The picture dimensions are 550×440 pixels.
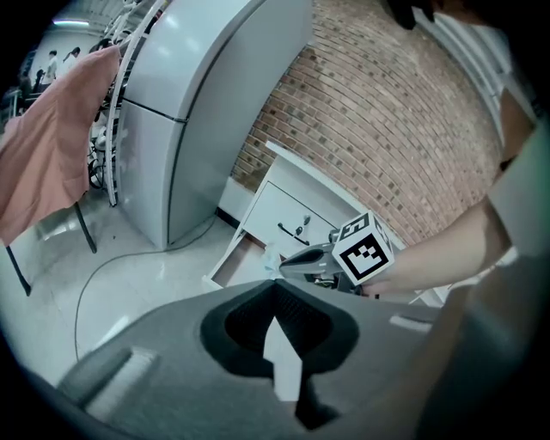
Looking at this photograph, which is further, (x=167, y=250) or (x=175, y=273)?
(x=167, y=250)

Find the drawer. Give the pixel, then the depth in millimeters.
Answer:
(231,261), 491 millimeters

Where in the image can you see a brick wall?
[387, 112]

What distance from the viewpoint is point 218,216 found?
105.3 cm

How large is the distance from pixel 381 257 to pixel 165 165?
585 millimetres

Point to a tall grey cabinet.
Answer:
[198,103]

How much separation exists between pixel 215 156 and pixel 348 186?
82.0 cm

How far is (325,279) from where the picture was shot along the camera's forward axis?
8.02 inches

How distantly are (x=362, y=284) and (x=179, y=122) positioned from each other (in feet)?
1.943

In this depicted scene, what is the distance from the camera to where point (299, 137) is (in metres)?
0.726

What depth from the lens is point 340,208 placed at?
323 mm

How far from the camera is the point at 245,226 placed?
43.4 centimetres

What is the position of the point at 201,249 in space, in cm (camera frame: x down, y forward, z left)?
(19.9, 76.2, 46.9)

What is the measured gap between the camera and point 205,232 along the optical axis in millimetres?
873

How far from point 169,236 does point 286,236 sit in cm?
63.5

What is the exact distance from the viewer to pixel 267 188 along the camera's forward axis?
35.8 cm

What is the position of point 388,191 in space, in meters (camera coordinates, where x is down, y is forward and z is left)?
(-0.190, 0.713, -0.779)

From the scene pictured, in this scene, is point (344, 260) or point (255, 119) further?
point (255, 119)

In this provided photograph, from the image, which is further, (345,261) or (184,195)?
(184,195)

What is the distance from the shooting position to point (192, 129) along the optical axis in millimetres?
352
